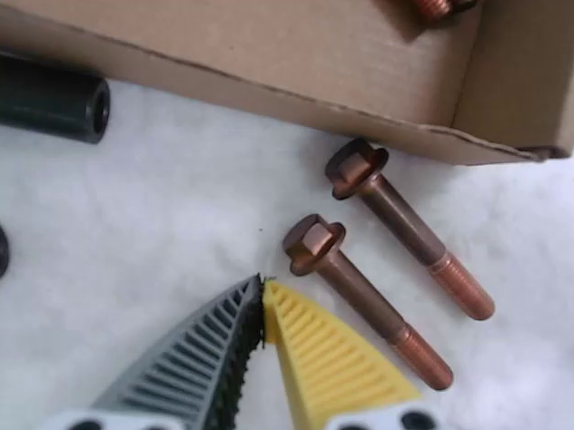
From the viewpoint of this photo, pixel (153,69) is 96 millimetres away.
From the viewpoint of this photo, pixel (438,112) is 138 millimetres away.
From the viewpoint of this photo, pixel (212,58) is 125 millimetres away.
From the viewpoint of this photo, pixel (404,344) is 128 millimetres away.
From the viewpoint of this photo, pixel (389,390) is 82 millimetres away.
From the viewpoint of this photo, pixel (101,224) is 122 millimetres away.
